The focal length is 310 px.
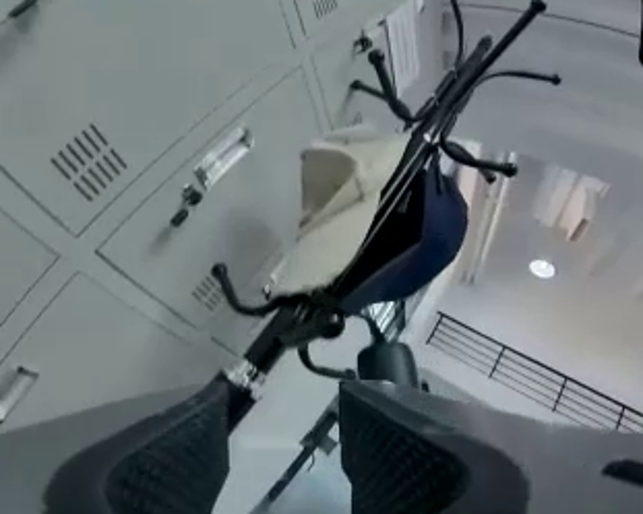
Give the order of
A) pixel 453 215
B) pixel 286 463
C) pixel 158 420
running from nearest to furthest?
pixel 158 420
pixel 453 215
pixel 286 463

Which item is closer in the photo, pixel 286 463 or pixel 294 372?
pixel 294 372

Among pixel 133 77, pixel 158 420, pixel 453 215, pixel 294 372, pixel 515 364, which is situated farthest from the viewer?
pixel 515 364

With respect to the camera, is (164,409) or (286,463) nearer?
(164,409)

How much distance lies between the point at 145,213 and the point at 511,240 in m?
6.118

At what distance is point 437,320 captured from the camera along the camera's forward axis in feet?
20.030

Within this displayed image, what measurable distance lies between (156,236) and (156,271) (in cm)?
5.4

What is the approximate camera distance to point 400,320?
5133 mm

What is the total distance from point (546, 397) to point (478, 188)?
4083mm

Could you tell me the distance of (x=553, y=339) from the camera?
5216 millimetres

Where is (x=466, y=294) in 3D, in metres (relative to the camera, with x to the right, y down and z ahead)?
(2.930, 0.769, 6.119)

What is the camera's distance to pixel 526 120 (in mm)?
1417

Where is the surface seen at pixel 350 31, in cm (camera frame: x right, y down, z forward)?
(6.3, -42.0, 50.3)

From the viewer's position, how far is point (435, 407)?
0.078m

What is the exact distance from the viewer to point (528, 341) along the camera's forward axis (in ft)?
17.714

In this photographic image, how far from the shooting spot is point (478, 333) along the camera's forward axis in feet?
18.824

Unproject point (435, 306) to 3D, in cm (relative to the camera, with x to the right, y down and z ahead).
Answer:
(225.4, 99.1, 607.4)

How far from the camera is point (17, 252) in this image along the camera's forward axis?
0.240m

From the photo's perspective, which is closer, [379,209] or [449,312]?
[379,209]

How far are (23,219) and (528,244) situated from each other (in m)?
6.256

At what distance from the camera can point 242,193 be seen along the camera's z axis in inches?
18.49

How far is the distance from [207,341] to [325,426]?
5.479ft

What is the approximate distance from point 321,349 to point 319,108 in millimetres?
646
